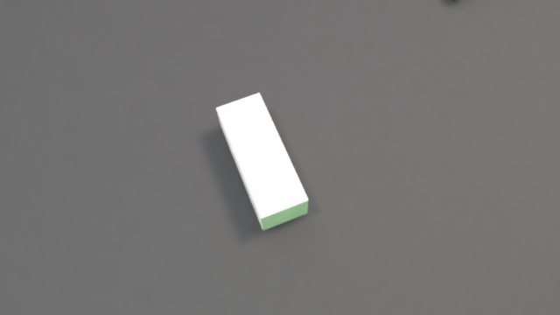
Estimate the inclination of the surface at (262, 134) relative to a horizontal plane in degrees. 0
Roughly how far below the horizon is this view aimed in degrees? 64
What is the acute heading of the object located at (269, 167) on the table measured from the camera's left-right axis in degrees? 68
